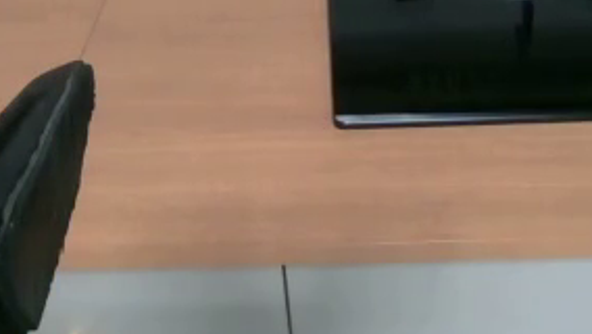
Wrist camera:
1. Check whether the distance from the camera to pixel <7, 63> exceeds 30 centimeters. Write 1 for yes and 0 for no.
1
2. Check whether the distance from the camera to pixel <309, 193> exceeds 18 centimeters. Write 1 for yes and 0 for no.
1
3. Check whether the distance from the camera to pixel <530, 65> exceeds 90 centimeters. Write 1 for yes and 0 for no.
0
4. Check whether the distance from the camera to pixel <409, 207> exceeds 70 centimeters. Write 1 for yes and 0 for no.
0
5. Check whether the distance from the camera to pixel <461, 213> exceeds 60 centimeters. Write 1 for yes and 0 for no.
0
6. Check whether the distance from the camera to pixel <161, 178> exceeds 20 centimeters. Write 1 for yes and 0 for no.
1
